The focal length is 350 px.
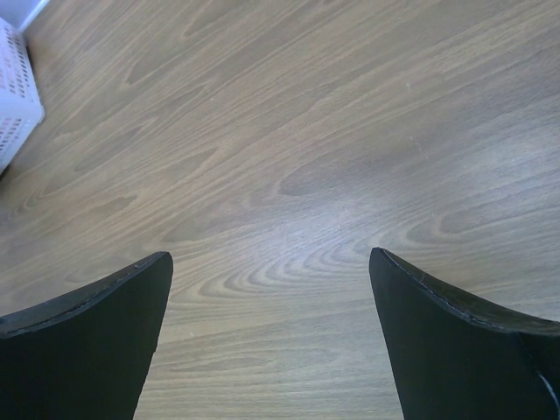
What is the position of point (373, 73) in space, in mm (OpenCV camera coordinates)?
(71, -107, 267)

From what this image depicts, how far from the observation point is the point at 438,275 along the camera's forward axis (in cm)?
23.4

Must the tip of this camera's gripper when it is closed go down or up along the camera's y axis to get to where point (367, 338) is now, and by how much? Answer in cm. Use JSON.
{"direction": "down", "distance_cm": 7.5}

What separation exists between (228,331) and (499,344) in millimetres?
298

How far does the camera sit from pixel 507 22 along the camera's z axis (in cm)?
22.1

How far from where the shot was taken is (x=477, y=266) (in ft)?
0.729

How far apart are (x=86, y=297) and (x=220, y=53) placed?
1.059 feet

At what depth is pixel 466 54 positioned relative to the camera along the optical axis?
0.763ft

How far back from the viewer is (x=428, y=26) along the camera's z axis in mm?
247

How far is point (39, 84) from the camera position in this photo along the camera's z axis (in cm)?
57.0

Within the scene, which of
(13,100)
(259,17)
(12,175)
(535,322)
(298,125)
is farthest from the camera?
(12,175)

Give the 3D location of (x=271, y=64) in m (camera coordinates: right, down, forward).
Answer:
(-0.009, -0.137, 0.319)

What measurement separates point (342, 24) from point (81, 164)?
0.401m

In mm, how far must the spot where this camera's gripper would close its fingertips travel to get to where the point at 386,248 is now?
133

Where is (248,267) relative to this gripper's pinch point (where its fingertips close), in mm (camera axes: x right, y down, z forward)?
(-26, 31, 171)

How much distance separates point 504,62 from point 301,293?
219mm

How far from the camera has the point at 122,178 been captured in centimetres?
43.3

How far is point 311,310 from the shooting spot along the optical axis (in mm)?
284

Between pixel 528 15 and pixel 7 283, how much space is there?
0.788 metres

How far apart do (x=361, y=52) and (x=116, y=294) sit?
255 millimetres

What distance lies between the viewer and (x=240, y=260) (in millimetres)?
325

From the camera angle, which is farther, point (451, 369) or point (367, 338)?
point (367, 338)

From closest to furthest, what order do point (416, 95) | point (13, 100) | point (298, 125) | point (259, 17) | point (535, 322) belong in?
point (535, 322) → point (416, 95) → point (298, 125) → point (259, 17) → point (13, 100)

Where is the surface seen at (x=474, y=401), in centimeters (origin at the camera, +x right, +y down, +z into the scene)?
(3.9, 3.9, 7.0)

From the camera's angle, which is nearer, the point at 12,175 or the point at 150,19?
the point at 150,19

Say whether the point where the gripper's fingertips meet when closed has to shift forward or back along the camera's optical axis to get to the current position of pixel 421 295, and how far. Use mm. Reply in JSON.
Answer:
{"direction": "back", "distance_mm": 55}

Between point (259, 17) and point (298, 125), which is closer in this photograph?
point (298, 125)
